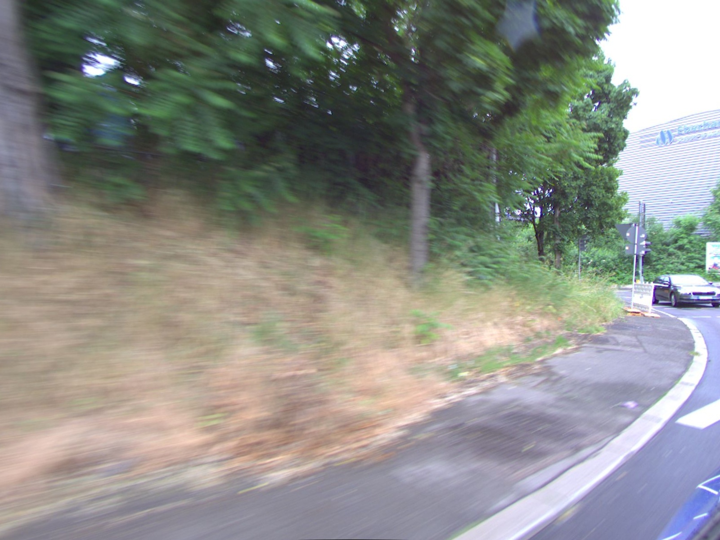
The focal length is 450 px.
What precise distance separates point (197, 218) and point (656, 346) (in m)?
8.48

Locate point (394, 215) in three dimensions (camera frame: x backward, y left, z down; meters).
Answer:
(-9.05, -0.69, -1.06)

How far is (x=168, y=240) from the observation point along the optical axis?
213 inches

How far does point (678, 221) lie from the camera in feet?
151

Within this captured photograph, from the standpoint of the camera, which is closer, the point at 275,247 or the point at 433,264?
the point at 275,247

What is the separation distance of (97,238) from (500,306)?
6.34 metres

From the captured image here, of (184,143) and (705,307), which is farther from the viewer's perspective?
(705,307)

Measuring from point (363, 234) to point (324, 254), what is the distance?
0.95 meters

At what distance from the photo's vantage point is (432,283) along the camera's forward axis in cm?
689

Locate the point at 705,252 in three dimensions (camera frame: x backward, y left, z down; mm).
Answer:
(-43106, -32993, -1662)

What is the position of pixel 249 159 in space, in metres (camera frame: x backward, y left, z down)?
(-7.33, 1.83, -1.76)

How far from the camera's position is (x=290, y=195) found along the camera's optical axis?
23.4 feet

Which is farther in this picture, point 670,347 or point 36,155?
point 670,347

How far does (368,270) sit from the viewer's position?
6747mm

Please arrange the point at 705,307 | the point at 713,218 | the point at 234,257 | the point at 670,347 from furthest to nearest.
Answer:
the point at 713,218 → the point at 705,307 → the point at 670,347 → the point at 234,257

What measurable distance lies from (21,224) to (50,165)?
0.73 meters

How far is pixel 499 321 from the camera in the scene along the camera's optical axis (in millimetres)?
8092

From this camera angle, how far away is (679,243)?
4462 centimetres

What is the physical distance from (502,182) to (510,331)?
4946 mm

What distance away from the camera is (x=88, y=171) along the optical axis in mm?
5461

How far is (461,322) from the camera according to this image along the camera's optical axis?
6981 millimetres

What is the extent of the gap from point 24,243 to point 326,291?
3.40 m

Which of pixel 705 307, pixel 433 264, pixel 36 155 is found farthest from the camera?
pixel 705 307
